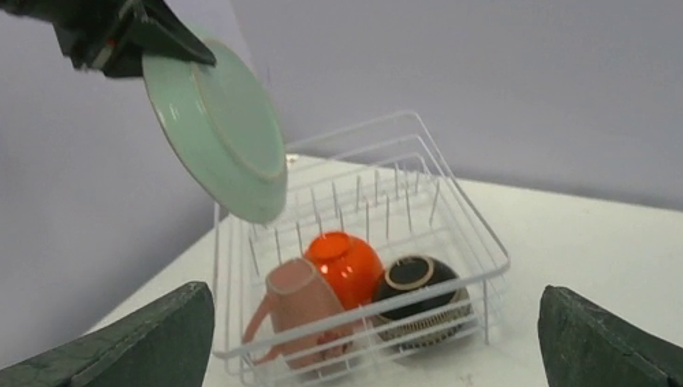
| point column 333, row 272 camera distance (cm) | 68.1 |
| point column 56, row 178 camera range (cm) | 82.7 |
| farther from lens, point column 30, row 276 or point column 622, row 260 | point column 30, row 276 |
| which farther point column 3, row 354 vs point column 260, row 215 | point column 3, row 354 |
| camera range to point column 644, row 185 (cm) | 75.4 |
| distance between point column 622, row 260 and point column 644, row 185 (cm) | 13.3 |
